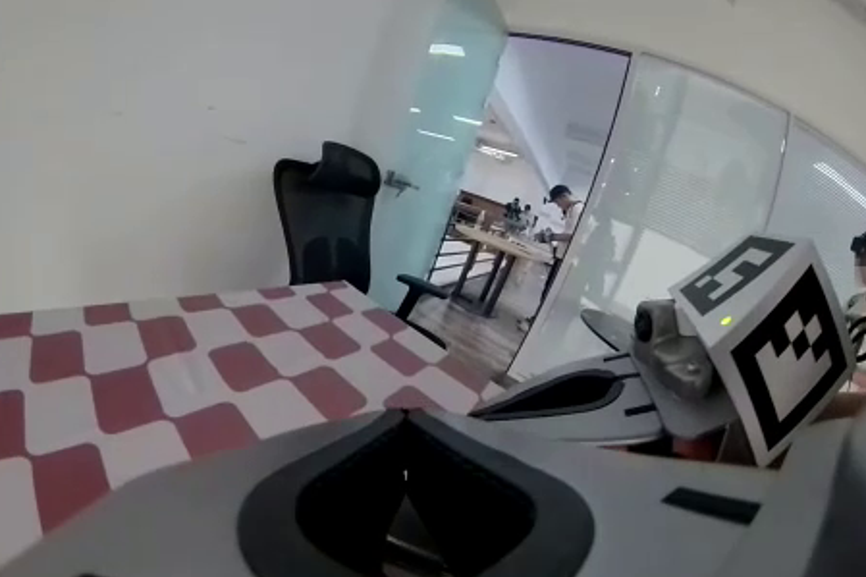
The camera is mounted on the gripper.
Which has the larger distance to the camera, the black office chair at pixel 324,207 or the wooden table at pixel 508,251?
The wooden table

